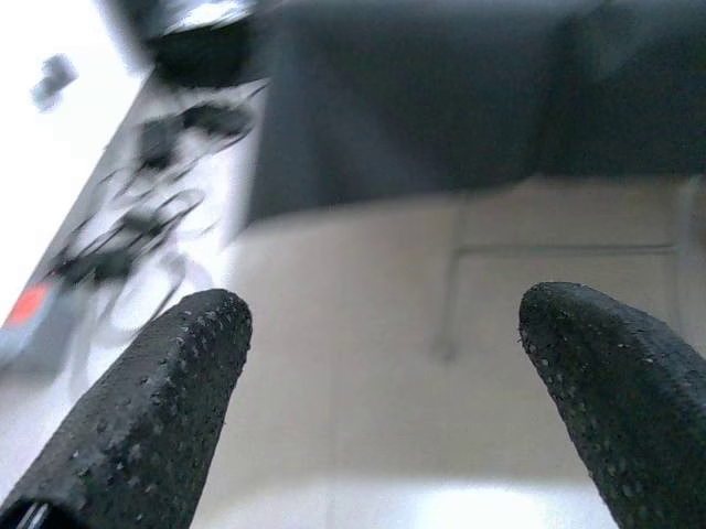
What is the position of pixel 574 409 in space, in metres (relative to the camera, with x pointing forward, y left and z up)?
(0.081, -0.040, -0.028)

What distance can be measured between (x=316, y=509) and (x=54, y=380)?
0.566 m

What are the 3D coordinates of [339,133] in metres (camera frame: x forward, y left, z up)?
(0.319, 0.011, 0.090)

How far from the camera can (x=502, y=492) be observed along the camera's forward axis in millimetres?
746

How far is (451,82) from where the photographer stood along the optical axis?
1.005 ft

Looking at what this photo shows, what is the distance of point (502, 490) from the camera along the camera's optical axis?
747 mm

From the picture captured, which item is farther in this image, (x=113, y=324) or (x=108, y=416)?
(x=113, y=324)

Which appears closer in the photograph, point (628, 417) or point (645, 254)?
point (628, 417)

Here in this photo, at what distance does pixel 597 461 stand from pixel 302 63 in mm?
286

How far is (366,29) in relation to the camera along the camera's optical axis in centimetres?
29.0

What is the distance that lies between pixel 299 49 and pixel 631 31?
0.225m

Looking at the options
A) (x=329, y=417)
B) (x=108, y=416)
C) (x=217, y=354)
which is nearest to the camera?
(x=108, y=416)

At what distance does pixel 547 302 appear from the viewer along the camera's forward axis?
0.090m

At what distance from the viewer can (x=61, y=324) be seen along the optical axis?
940 millimetres

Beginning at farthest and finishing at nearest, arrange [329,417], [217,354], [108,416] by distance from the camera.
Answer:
[329,417], [217,354], [108,416]

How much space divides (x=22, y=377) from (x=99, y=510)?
3.423ft

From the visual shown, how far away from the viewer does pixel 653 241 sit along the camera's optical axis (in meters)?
0.832

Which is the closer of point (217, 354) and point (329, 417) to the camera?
point (217, 354)

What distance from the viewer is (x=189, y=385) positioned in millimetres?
70

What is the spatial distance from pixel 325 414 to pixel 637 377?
0.814 m

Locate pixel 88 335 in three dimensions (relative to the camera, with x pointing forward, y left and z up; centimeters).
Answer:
(92.2, 55.5, -15.9)

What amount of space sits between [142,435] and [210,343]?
0.023 meters

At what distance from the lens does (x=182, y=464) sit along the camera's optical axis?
0.221 ft
